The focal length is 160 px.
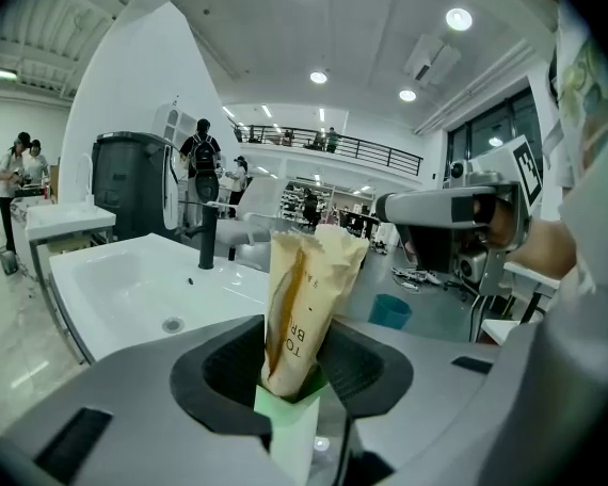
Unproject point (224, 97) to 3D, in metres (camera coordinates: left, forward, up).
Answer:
(3.510, 5.280, 6.672)

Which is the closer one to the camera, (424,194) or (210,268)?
(424,194)

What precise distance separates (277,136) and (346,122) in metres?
3.10

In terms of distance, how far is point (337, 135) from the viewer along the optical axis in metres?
6.06

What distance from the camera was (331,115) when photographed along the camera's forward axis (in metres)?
5.97

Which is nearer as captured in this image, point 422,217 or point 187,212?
point 422,217

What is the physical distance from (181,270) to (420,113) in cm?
859.3

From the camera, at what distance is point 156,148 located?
2.818 ft

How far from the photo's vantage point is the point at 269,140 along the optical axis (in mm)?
6484

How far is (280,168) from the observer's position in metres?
6.71

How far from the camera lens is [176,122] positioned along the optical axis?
1829 mm

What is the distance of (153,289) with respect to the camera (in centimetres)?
30.5

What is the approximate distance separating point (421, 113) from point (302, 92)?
4.97 metres

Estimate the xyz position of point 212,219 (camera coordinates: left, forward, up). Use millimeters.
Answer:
(249, 399, 66)

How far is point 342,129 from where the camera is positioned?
6185mm

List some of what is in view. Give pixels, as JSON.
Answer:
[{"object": "packet", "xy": [307, 309]}, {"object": "hall", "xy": [203, 160]}]

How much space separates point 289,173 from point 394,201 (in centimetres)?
811.5
